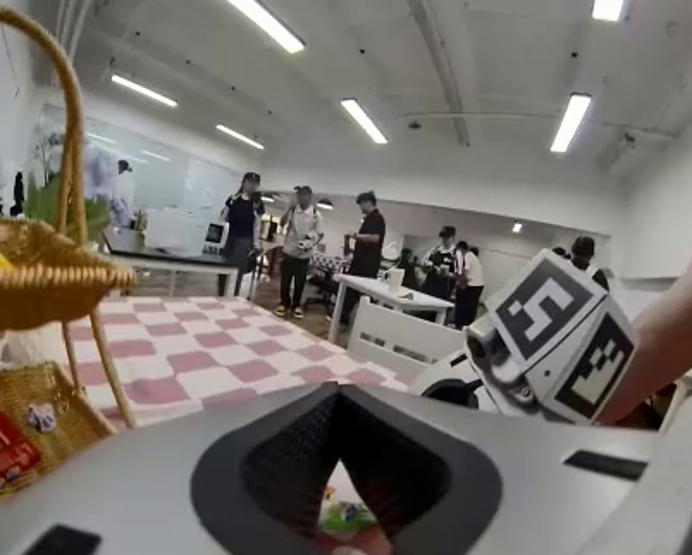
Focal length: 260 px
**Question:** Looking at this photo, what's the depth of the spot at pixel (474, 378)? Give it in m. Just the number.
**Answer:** 0.17

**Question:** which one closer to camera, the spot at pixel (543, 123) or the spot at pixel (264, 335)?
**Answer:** spot at pixel (264, 335)

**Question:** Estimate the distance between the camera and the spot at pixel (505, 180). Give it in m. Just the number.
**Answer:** 3.37

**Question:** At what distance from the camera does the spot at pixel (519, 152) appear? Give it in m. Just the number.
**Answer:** 3.24

